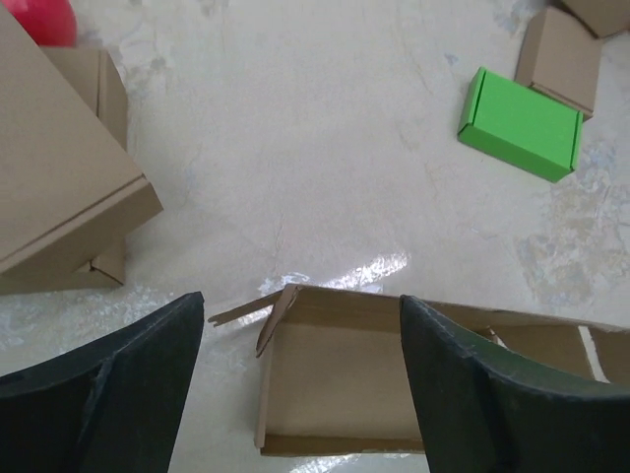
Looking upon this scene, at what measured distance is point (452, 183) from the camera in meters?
0.40

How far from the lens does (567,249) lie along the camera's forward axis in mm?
407

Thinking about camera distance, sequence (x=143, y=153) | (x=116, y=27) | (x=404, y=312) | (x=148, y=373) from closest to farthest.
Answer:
(x=148, y=373) → (x=404, y=312) → (x=143, y=153) → (x=116, y=27)

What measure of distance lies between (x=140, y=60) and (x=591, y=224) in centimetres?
50.7

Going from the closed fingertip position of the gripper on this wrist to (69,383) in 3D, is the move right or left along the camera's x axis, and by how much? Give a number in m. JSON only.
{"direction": "left", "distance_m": 0.038}

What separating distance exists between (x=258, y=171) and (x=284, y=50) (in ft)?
0.48

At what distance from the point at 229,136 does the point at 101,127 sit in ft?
0.50

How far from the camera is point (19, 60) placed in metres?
0.23

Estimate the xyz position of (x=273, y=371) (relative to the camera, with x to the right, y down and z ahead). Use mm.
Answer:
(-40, 108, 316)

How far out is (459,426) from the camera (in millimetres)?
87

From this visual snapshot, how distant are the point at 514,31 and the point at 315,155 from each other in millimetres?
331

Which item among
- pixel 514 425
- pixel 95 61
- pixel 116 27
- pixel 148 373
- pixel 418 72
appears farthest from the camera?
pixel 418 72

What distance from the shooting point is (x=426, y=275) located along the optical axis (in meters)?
0.37

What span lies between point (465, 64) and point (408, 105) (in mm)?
104

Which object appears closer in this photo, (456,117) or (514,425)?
(514,425)

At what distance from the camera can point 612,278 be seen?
0.41 m

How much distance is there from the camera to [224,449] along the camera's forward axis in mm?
293

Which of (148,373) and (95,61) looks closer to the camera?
(148,373)

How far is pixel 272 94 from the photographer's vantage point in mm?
392

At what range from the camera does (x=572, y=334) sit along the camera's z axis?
0.868 ft

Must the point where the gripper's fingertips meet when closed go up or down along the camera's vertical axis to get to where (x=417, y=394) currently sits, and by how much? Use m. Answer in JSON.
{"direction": "down", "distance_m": 0.025}

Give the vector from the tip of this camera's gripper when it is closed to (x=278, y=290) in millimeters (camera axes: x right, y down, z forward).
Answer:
(-30, 20, 188)

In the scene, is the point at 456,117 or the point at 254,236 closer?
the point at 254,236

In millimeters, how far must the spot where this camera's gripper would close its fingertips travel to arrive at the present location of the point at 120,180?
144

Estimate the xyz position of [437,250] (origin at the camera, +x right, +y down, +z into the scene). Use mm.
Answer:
(114, 11, 377)

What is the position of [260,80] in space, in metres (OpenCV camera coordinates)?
(-0.063, -0.164, 0.394)

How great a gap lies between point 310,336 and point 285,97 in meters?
0.24
